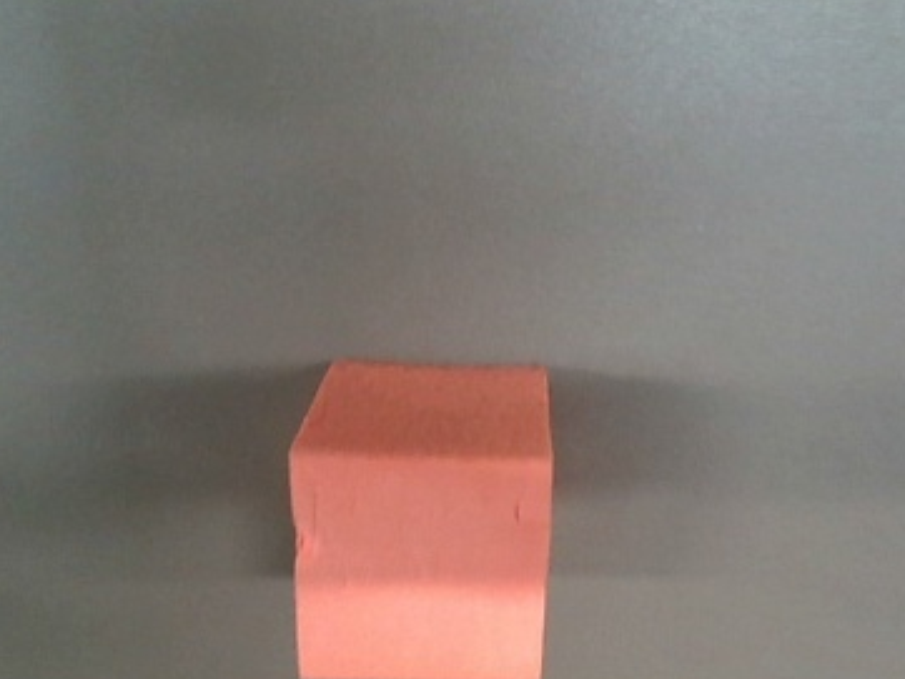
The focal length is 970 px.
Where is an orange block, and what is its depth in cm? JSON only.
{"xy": [422, 467], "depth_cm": 21.9}
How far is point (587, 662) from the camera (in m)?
0.310
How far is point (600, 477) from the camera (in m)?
0.285
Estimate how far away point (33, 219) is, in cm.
25.7
